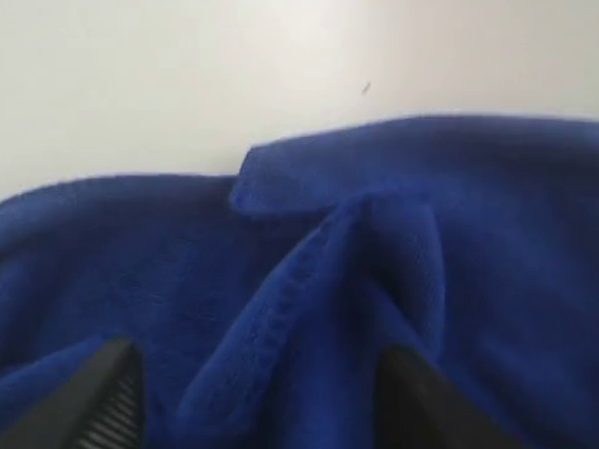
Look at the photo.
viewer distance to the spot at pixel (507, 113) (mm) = 225
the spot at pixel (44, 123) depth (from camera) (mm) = 251
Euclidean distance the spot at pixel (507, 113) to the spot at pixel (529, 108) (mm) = 8
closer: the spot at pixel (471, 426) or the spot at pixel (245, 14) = spot at pixel (471, 426)
